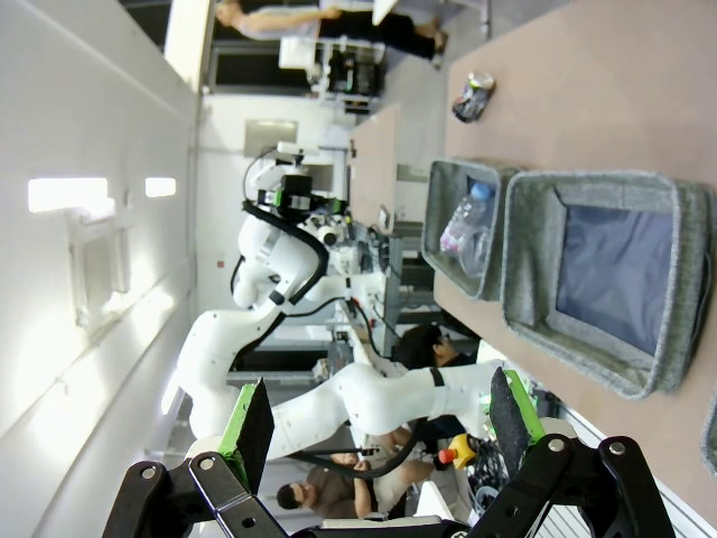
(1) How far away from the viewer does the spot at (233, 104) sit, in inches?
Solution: Its depth is about 210 in.
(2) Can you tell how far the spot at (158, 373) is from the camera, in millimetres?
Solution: Depth: 3763 mm.
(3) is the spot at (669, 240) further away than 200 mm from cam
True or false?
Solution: True.
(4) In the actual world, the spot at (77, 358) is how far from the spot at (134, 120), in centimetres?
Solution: Just about 208 cm.
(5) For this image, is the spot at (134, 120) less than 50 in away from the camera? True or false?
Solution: False.
